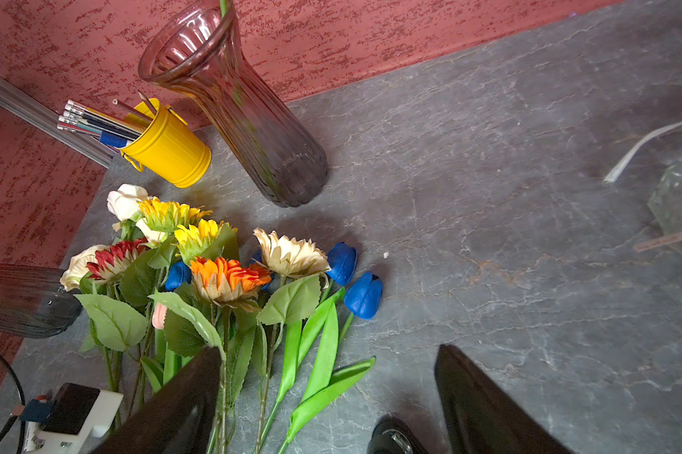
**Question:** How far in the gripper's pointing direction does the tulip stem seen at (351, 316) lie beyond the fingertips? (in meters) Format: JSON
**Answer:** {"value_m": 0.138}

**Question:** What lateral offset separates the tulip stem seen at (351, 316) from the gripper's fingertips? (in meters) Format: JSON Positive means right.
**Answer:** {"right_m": 0.026}

